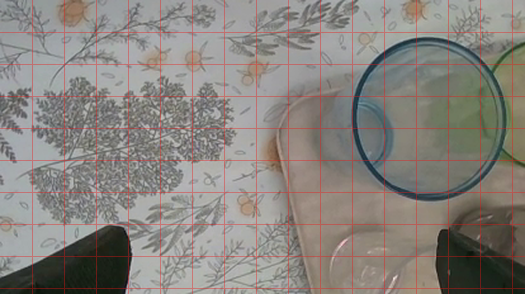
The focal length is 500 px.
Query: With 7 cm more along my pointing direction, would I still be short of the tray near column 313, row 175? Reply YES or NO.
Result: YES.
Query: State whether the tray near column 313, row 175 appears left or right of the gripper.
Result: Right.
